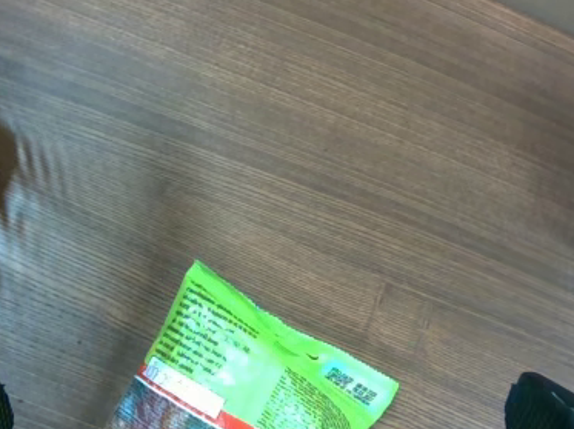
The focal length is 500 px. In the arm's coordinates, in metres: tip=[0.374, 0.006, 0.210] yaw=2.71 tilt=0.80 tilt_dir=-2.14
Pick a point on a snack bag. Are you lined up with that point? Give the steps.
Snack bag: pixel (251, 402)
Where the gripper would land if lowered straight down: (207, 399)
Offset right in the image ≈ 0.023 m
Offset up in the image ≈ 0.000 m
Image right, in the arm's axes = (cos(yaw), sin(yaw)) = (cos(2.71), sin(2.71)) = (-0.908, 0.418)
Image up, in the arm's axes = (-sin(yaw), cos(yaw)) = (-0.418, -0.908)
Move = offset right × image right + offset up × image up = 0.023 × (-0.908, 0.418) + 0.000 × (-0.418, -0.908) = (-0.021, 0.010) m
Target = tip + move = (0.374, 0.006) + (-0.021, 0.010) = (0.353, 0.016) m
Length of the move = √((-0.021)² + 0.010²) = 0.023 m
Lined up (within 0.02 m)? 0.023 ≥ 0.02, so no
